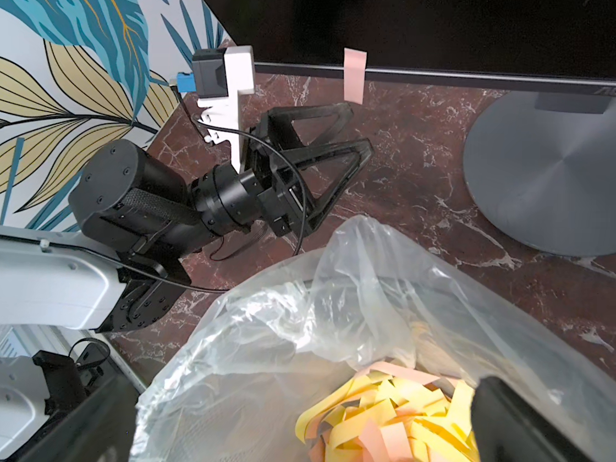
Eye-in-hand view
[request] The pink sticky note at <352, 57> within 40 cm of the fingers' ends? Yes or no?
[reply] Yes
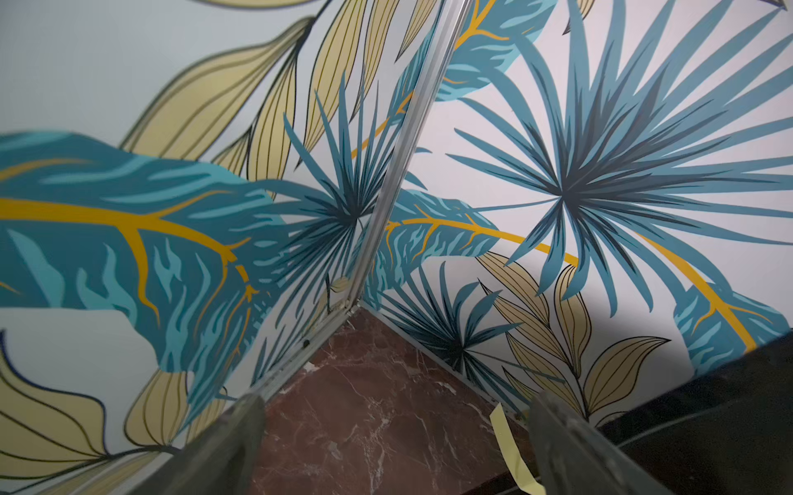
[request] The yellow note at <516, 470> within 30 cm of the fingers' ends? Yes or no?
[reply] Yes
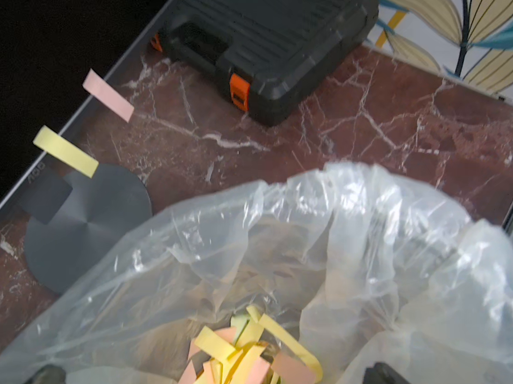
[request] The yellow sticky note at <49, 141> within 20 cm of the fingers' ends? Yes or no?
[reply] No
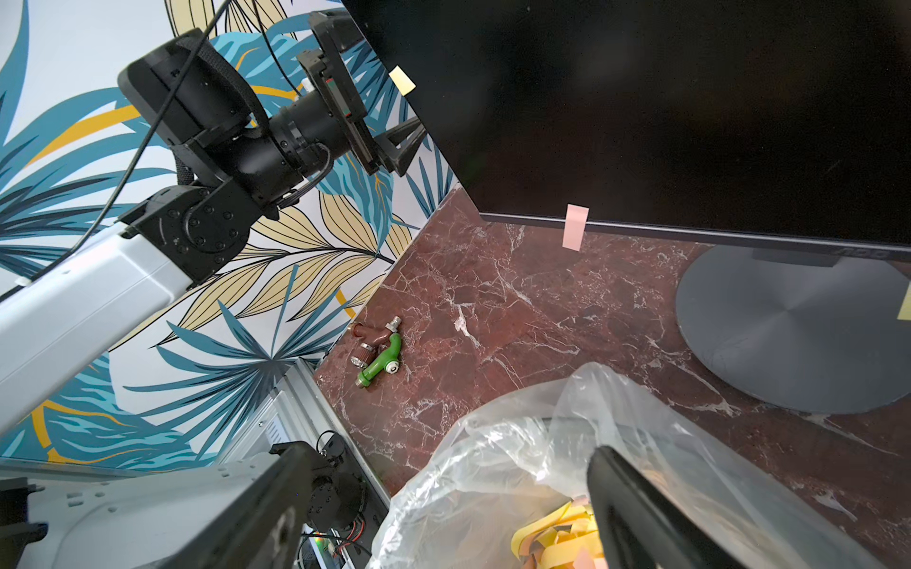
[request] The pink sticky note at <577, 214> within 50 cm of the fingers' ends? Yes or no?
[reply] Yes
